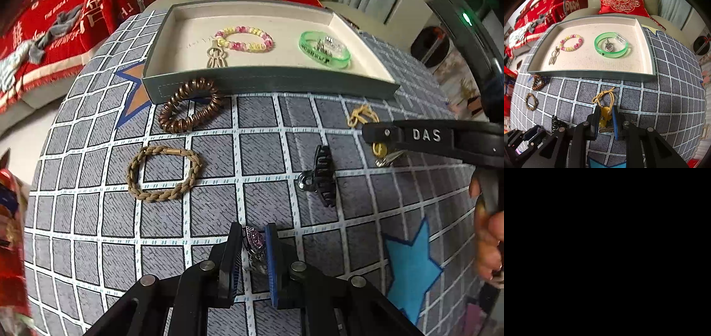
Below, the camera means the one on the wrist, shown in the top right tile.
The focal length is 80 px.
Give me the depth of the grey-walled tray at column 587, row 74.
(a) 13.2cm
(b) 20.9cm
(a)

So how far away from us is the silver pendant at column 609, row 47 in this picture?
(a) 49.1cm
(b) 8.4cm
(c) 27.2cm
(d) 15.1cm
(d)

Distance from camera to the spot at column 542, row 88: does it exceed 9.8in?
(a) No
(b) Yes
(a)

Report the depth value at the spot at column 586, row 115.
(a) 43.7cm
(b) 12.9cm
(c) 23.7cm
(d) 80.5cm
(b)

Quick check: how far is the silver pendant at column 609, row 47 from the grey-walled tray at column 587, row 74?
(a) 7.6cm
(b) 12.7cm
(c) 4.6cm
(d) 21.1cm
(a)

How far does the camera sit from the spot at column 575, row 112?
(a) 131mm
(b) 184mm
(a)

